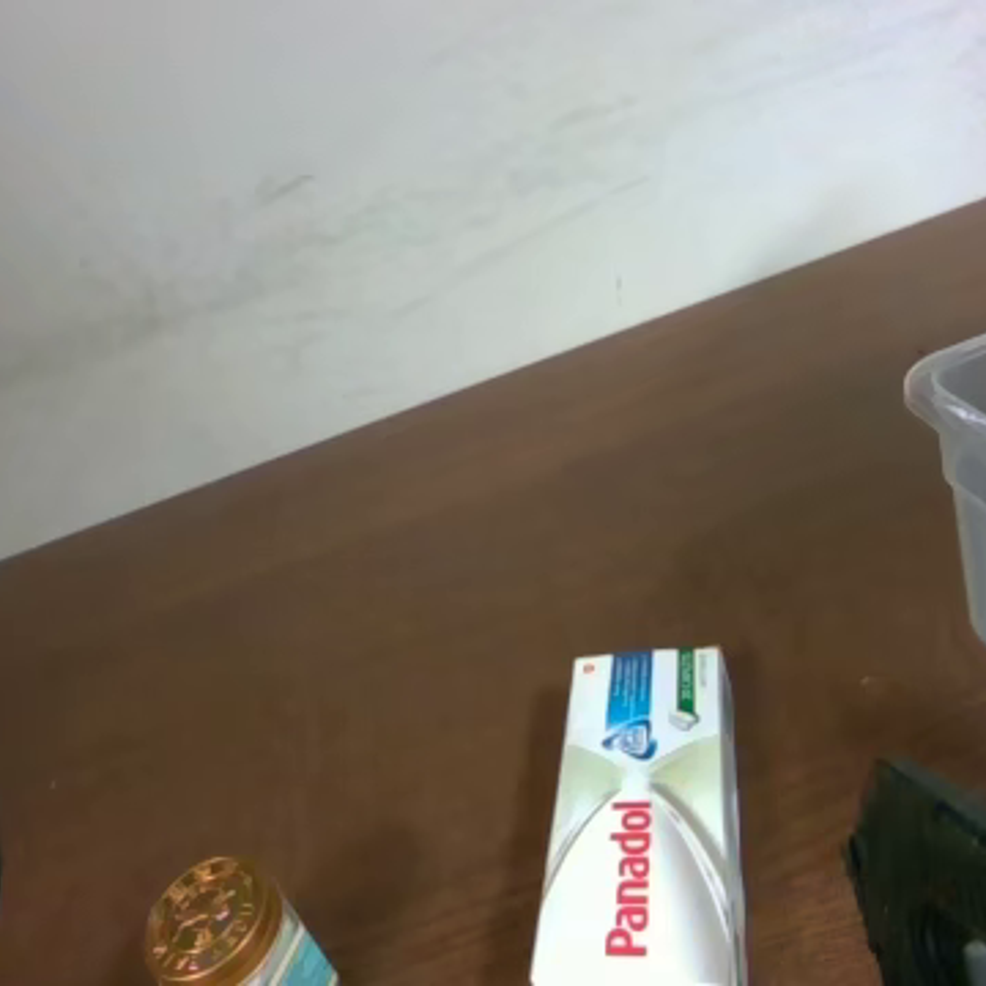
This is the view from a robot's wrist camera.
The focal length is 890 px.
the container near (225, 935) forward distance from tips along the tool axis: 3.3 inches
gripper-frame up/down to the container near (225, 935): 5.1 inches down
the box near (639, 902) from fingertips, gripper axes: 2.2 inches right, 5.0 inches down, 3.6 inches forward
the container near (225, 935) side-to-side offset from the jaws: 2.1 inches left
